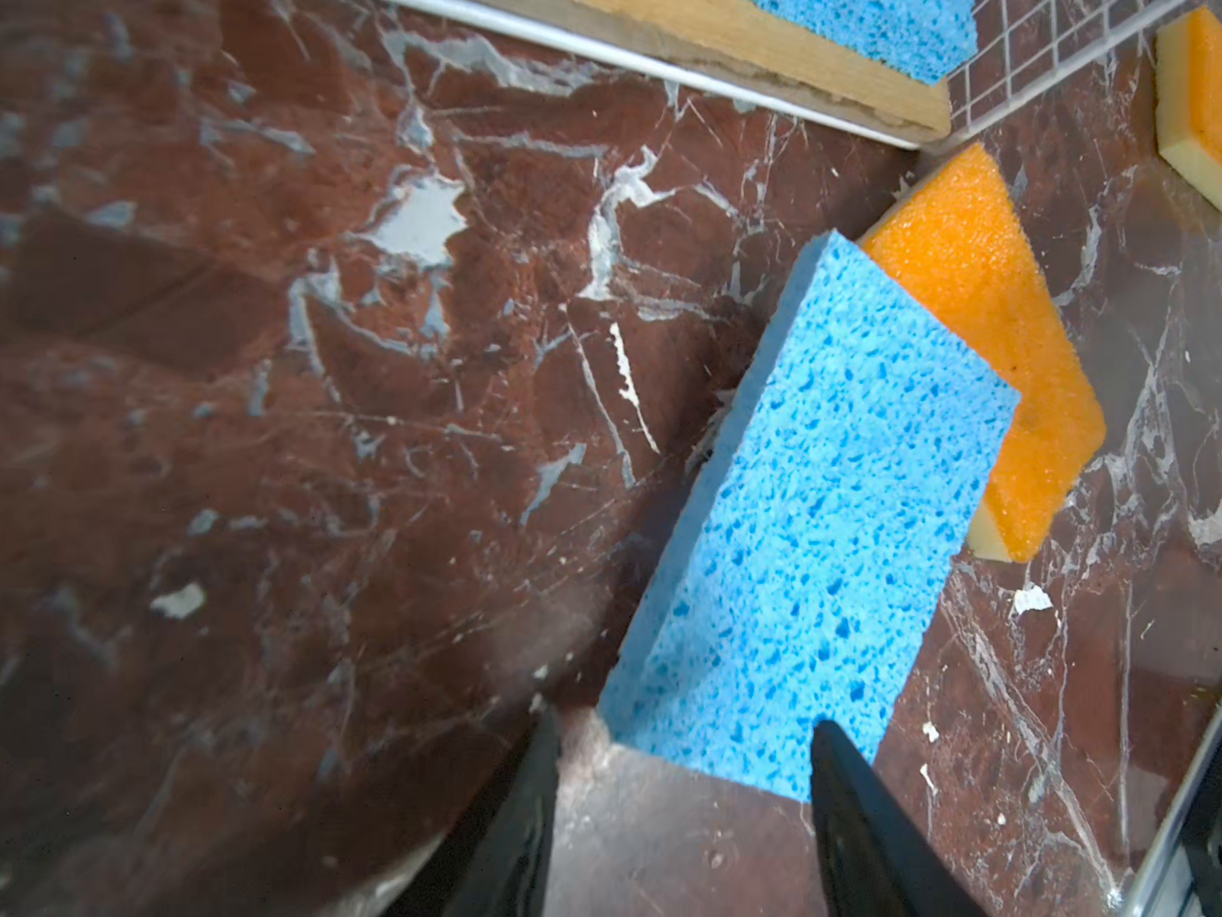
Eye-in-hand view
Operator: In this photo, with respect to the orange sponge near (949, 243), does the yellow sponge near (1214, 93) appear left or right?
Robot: right
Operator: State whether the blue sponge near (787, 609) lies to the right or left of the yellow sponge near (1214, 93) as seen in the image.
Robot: left
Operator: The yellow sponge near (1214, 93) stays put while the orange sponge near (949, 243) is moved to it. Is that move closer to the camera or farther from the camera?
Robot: farther
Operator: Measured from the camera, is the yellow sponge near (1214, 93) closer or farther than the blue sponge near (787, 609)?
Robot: farther
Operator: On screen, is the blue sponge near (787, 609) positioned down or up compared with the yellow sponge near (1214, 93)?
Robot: down
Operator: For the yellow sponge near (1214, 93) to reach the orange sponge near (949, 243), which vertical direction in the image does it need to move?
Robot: down
